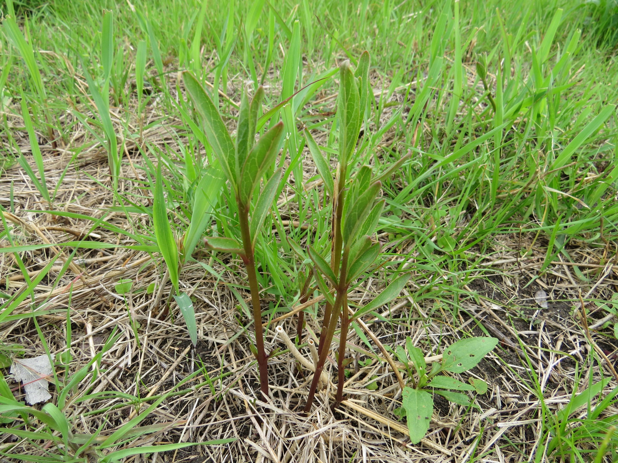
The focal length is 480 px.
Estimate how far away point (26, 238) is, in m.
0.387
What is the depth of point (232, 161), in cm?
22.0
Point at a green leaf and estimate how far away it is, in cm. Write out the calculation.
Pixel: (165, 230)
Edges: (159, 163), (176, 291)
Span in the image = sqrt((176 - 159)^2 + (291 - 163)^2) = 129 px
Actual span: about 8.5 cm
Depth = focal length * actual span / span in the image = 480 * 8.5 / 129 = 31.6 cm
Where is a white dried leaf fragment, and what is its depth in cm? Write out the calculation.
Pixel: (33, 377)
Edges: (28, 358), (41, 401)
Span in the image = sqrt((41 - 28)^2 + (401 - 358)^2) = 45 px
Actual span: about 2.9 cm
Depth = focal length * actual span / span in the image = 480 * 2.9 / 45 = 30.9 cm
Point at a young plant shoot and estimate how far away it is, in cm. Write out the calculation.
Pixel: (346, 216)
Edges: (337, 399), (364, 54)
Span in the image = sqrt((364 - 337)^2 + (399 - 54)^2) = 346 px
Actual span: about 17.2 cm
Depth = focal length * actual span / span in the image = 480 * 17.2 / 346 = 23.9 cm
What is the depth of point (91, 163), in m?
0.477
